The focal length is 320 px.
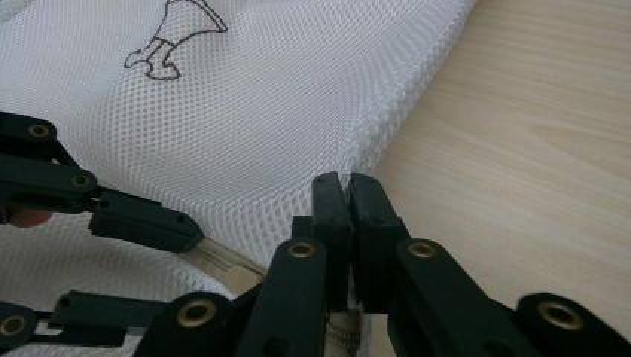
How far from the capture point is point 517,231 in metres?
0.166

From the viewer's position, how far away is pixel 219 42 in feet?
0.753

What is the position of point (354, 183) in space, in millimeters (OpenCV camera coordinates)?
(12, 1, 98)

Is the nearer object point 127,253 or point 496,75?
point 127,253

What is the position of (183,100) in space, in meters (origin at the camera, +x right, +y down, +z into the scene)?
(-0.084, -0.051, 0.207)

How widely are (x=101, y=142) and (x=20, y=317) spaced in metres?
0.123

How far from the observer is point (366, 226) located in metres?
0.077

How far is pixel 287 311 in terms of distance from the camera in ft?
0.183

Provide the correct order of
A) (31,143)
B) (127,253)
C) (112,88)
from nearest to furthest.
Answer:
(31,143)
(127,253)
(112,88)

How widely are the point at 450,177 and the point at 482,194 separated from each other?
0.019 meters

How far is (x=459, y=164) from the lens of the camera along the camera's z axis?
0.186 metres

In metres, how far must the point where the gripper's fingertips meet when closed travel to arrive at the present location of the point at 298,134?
0.091

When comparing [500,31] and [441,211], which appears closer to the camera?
[441,211]

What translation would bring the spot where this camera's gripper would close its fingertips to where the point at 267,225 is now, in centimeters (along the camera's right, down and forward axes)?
(-2.9, 1.1, 2.5)

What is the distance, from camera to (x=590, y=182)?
172 mm

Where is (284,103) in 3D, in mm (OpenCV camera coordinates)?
(-19, -49, 209)

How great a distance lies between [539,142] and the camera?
18.5 centimetres

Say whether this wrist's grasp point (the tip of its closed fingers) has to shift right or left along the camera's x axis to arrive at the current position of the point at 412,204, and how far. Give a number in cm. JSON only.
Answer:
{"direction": "right", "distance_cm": 4.6}

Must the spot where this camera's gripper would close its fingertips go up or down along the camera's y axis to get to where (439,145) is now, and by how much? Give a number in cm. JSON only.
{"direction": "up", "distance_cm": 2.9}

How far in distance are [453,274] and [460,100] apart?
6.61 inches

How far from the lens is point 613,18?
21.6 cm

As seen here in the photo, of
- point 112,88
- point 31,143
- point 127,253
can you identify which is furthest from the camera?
point 112,88

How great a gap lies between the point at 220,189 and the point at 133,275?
0.204ft

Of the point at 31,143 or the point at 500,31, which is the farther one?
the point at 500,31

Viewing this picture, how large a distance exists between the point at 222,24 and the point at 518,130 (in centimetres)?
21.0

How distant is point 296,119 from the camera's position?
0.202 m
